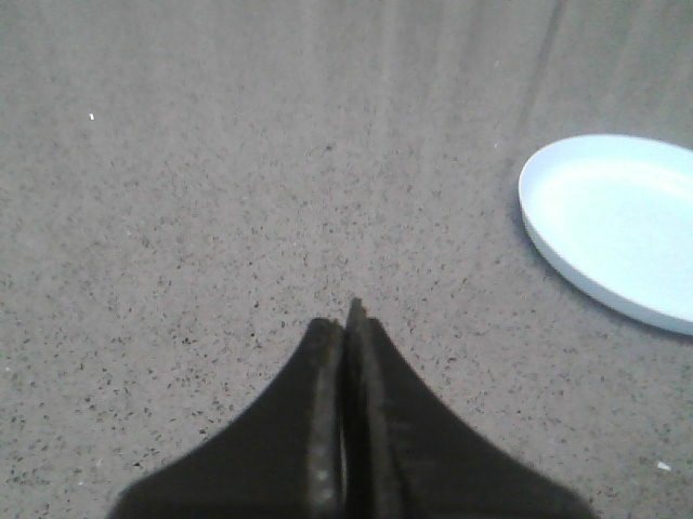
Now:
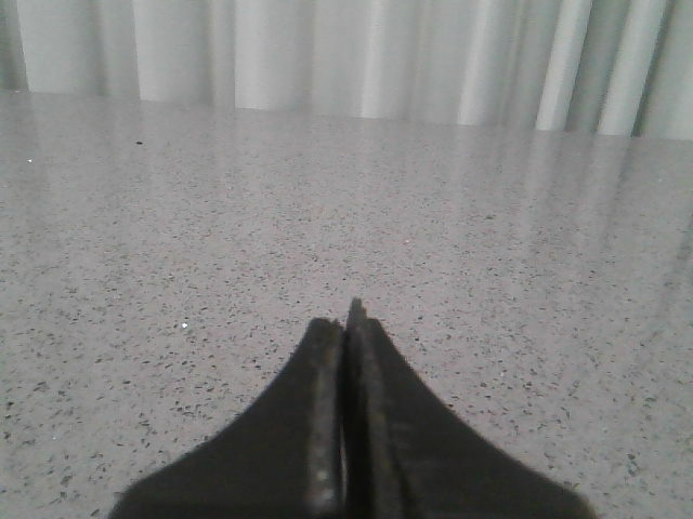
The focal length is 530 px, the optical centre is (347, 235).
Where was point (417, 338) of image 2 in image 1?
[251, 333]
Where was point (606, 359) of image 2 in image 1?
[420, 321]
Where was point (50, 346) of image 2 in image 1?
out of view
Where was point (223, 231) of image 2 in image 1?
[37, 221]
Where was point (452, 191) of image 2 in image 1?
[292, 117]
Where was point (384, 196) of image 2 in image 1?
[221, 134]
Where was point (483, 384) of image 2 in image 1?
hidden
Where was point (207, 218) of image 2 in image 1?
[16, 203]
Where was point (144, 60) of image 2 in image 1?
out of view
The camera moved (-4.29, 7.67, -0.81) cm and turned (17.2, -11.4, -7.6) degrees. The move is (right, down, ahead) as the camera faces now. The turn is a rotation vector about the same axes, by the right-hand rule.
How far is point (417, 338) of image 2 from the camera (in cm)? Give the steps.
Match in image 1: (251, 333)
Lens distortion: small
Without the rotation = (251, 333) rotated by (-17.2, 11.4, 7.6) degrees = (329, 501)
Parallax in y = 501 − 338 = 163 px
Pixels from centre = 501 − 235 = 266 px
Depth = (focal length × move down − pixels from centre × move ahead) ÷ parallax = (530 × 7.67 − 266 × (-0.81)) ÷ 163 = (4065.1 − (-215.46)) ÷ 163 = 4280.56 ÷ 163 = 26.3 cm
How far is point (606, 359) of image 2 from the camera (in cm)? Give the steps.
Match in image 1: (420, 321)
Lens distortion: small
Without the rotation = (420, 321) rotated by (-17.2, 11.4, 7.6) degrees = (521, 526)
Parallax in y = 526 − 359 = 167 px
Pixels from centre = 526 − 235 = 291 px
Depth = (focal length × move down − pixels from centre × move ahead) ÷ parallax = (530 × 7.67 − 291 × (-0.81)) ÷ 167 = (4065.1 − (-235.71)) ÷ 167 = 4300.81 ÷ 167 = 25.8 cm
